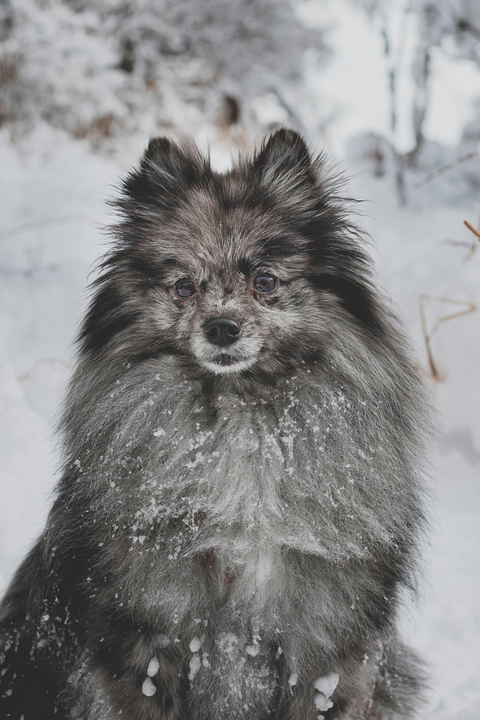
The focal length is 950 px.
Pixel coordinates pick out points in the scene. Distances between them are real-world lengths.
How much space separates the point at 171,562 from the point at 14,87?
8.68 metres

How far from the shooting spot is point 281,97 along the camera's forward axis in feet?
43.7

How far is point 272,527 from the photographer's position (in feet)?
7.84

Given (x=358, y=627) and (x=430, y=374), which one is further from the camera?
(x=430, y=374)

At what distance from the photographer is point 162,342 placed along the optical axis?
101 inches

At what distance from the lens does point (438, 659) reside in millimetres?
3292

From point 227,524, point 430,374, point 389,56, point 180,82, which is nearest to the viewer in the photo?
point 227,524

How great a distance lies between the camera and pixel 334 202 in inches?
110

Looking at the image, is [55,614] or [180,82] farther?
[180,82]

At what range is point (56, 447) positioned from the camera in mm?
2858

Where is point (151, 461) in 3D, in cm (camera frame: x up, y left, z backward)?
(-26, 23, -247)

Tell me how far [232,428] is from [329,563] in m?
0.41

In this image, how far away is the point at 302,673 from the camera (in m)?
2.47

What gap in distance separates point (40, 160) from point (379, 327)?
20.3 feet

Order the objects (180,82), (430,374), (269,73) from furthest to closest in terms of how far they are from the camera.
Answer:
(269,73) → (180,82) → (430,374)

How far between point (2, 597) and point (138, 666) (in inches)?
29.5

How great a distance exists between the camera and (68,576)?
8.27ft

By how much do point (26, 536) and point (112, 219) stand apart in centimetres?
141

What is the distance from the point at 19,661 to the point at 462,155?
4.39 m

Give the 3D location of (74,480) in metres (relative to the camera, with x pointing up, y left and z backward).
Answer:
(-0.32, 0.44, -2.56)

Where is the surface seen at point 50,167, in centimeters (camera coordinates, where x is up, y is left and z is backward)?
(154, 152, -748)

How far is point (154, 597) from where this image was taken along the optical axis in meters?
2.37

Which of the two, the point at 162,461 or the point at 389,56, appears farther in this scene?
the point at 389,56
